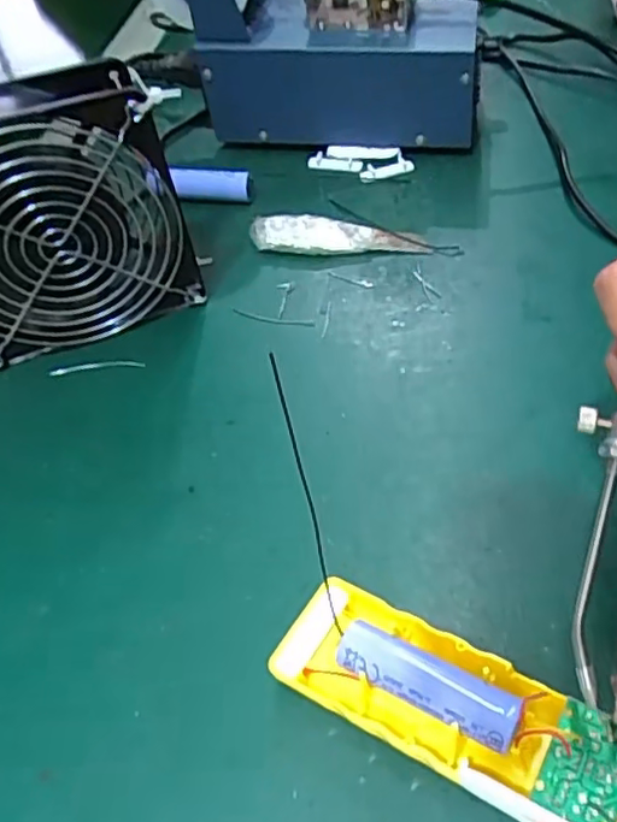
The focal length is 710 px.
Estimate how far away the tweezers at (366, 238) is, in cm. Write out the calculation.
Edge pixels: (256, 247), (456, 247)
Actual size parallel to the image plane ≈ 12.2 cm
Size in the image = 456 - 256 = 200 px
Distance from the camera = focal length × actual size / size in the image = 710 × 12.2 / 200 = 43.3 cm
